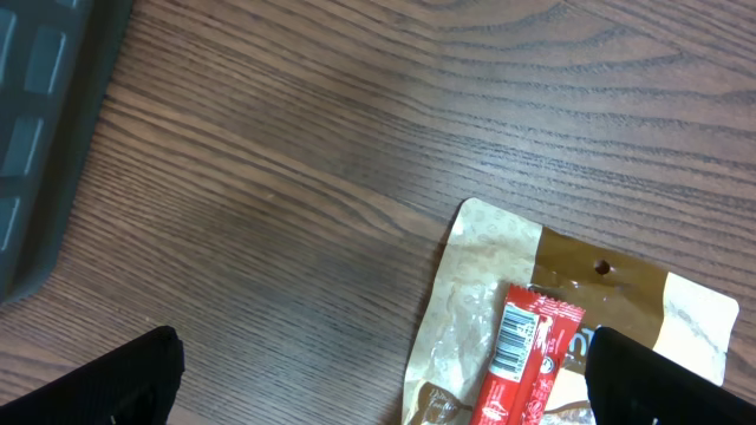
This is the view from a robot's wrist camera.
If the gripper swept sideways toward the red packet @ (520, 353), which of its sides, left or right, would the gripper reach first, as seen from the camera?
left
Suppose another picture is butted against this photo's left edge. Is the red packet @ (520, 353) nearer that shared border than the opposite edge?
no
